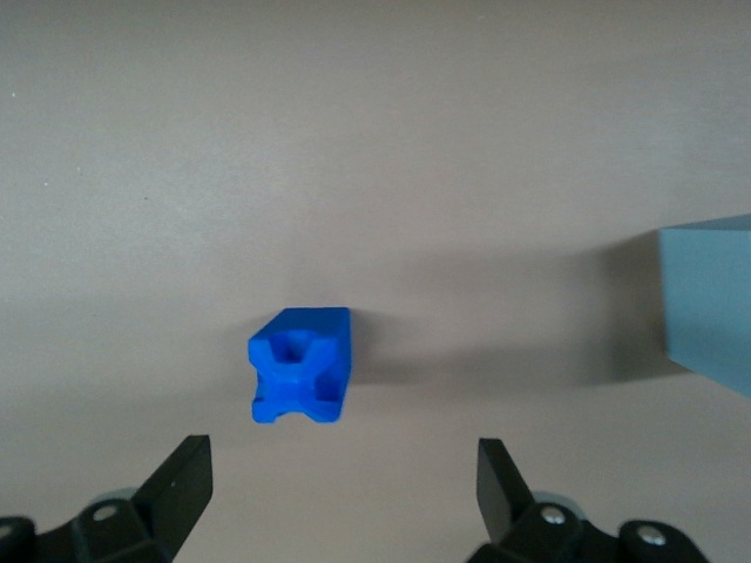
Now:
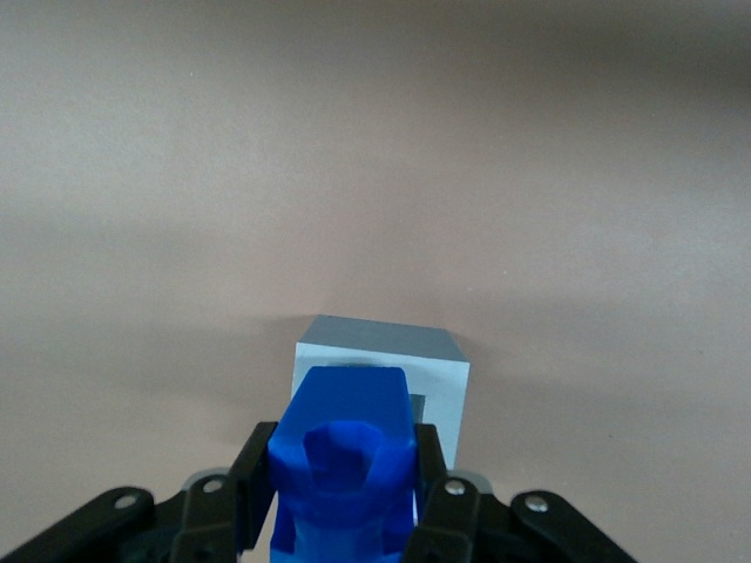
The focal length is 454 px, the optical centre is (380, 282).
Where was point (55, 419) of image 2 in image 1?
[422, 403]
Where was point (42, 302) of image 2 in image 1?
[386, 289]
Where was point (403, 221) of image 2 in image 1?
[732, 104]
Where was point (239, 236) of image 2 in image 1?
[568, 167]
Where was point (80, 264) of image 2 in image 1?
[415, 240]
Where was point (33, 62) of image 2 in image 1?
[330, 51]
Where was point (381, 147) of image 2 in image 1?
[695, 33]
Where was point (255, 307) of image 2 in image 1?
[598, 236]
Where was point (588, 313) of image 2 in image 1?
out of view
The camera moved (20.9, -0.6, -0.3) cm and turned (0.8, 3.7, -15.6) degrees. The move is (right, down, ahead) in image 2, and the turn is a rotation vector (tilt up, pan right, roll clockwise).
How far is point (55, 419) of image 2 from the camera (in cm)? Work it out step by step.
In image 1: (422, 403)
Lens distortion: small
Without the rotation = (422, 403) rotated by (-0.8, -3.7, 15.6) degrees = (358, 412)
Parallax in x = 358 - 55 = 303 px
Pixels from centre = 358 - 380 = -22 px
Depth = (focal length * move right - pixels from centre * move ahead) / parallax = (454 * 20.9 - (-22) * (-0.3)) / 303 = (9488.6 - 6.6) / 303 = 9482 / 303 = 31.3 cm
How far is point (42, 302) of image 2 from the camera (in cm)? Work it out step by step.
In image 1: (386, 289)
Lens distortion: small
Without the rotation = (386, 289) rotated by (-0.8, -3.7, 15.6) degrees = (354, 293)
Parallax in x = 354 - 42 = 312 px
Pixels from centre = 354 - 380 = -26 px
Depth = (focal length * move right - pixels from centre * move ahead) / parallax = (454 * 20.9 - (-26) * (-0.3)) / 312 = (9488.6 - 7.8) / 312 = 9480.8 / 312 = 30.4 cm
